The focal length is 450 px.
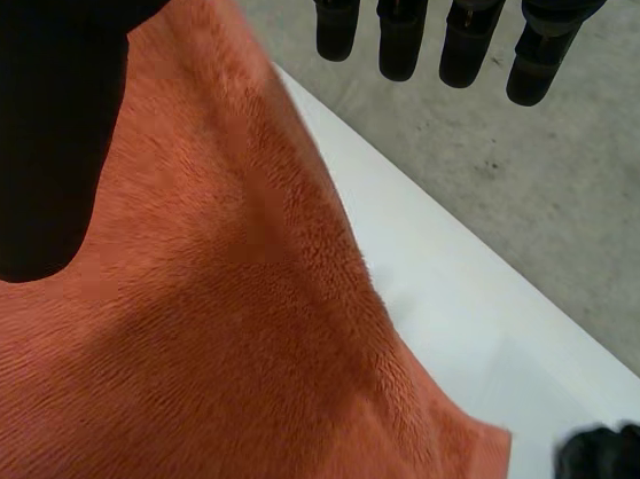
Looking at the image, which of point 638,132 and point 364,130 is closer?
point 638,132

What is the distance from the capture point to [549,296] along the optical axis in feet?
1.731

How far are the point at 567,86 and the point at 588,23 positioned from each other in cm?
6.2

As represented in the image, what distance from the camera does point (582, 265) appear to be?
505mm

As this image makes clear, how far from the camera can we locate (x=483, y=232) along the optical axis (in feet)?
1.811

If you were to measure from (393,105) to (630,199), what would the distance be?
0.940 ft

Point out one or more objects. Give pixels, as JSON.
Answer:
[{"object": "towel", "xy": [181, 359]}]

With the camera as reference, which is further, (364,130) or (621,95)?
(364,130)

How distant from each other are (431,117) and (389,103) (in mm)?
60

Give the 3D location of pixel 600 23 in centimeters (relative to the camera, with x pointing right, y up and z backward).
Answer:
(28.2, 21.8, -45.3)

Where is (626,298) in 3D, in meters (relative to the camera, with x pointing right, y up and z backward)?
(0.333, -0.064, -0.490)

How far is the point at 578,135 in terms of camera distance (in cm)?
48.3

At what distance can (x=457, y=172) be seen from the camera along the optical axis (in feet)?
1.830

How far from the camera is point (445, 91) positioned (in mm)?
545

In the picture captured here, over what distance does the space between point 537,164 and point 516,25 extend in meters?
0.153

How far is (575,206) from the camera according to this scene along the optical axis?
498 millimetres

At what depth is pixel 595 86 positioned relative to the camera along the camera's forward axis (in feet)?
1.530
